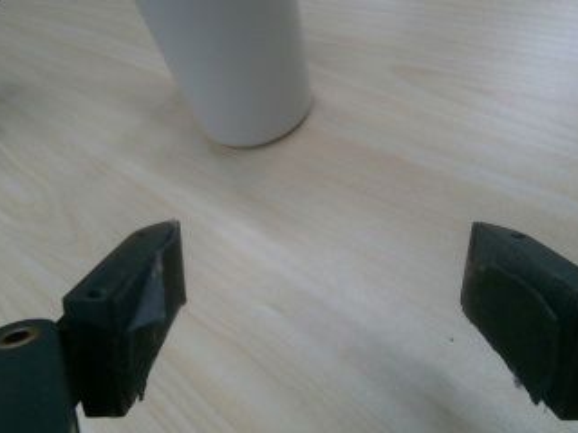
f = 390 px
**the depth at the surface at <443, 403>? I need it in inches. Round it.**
5 in

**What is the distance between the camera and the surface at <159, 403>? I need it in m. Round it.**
0.15 m

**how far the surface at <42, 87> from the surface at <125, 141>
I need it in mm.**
138 mm

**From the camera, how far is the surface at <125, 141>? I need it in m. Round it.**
0.25 m

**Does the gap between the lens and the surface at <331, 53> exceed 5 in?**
yes

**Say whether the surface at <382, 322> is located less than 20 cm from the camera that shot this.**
yes

